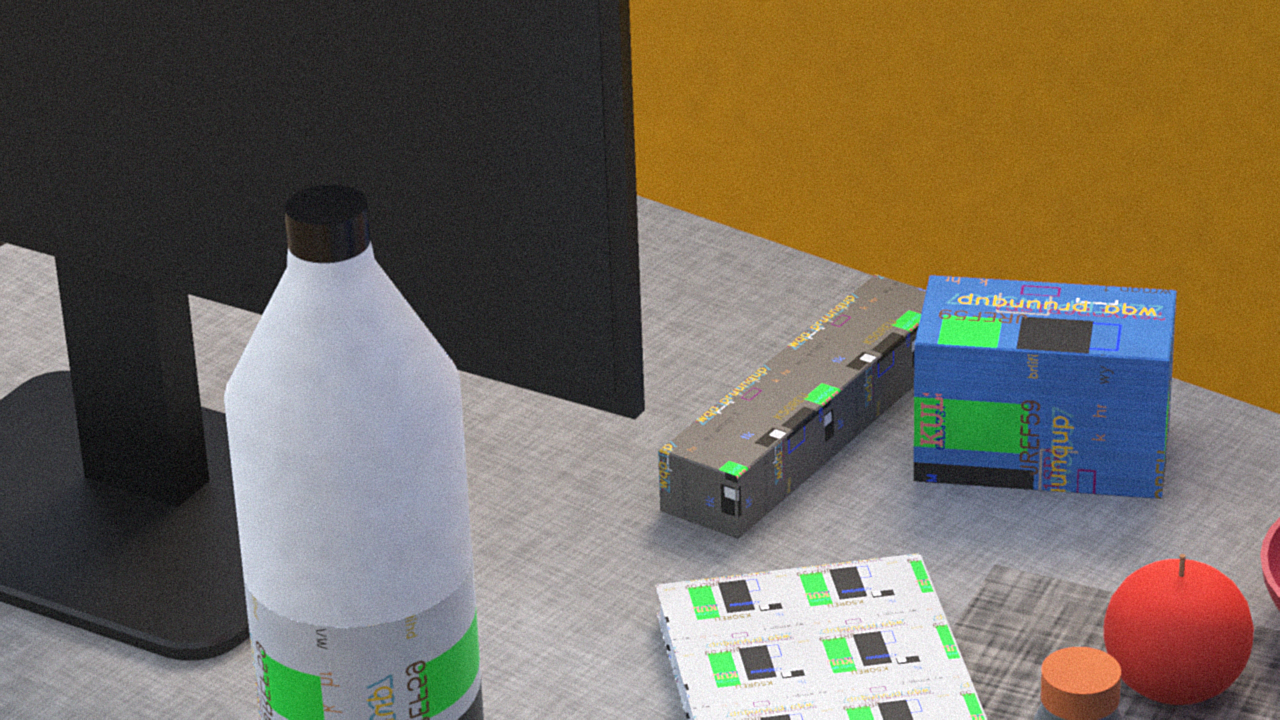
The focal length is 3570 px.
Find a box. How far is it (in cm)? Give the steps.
Pixel: (794, 411)
Opposite edges: (763, 365), (836, 453)
Size in the image = √((836 − 763)² + (453 − 365)²) = 114 px
True size ≈ 5.5 cm
Depth = focal length × true size ÷ size in the image = 3570 × 5.5 ÷ 114 = 172.2 cm
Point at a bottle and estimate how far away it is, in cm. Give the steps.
Pixel: (352, 489)
Opposite edges: (231, 464), (464, 448)
Size in the image = √((464 − 231)² + (464 − 448)²) = 234 px
True size ≈ 8.7 cm
Depth = focal length × true size ÷ size in the image = 3570 × 8.7 ÷ 234 = 132.7 cm
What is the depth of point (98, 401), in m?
1.66
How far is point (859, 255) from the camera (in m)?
2.21
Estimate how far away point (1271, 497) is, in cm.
166.6
